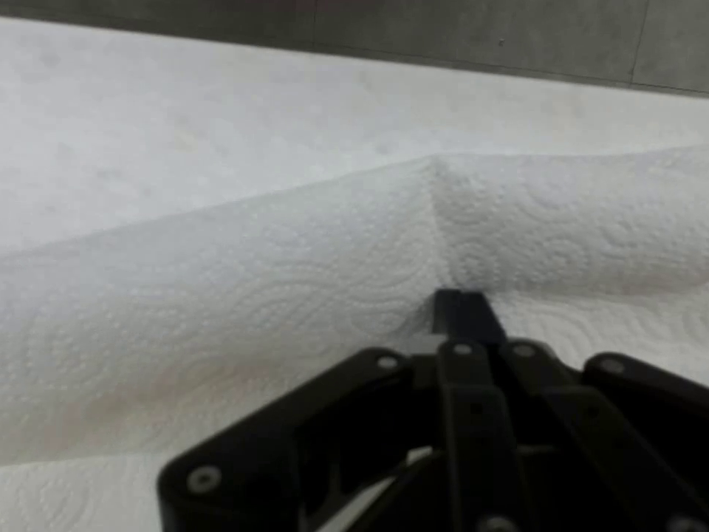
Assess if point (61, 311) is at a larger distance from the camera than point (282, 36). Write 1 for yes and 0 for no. 0
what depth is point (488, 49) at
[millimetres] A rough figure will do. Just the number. 1035
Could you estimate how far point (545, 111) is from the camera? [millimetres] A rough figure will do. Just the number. 160
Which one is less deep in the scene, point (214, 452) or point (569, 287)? point (214, 452)
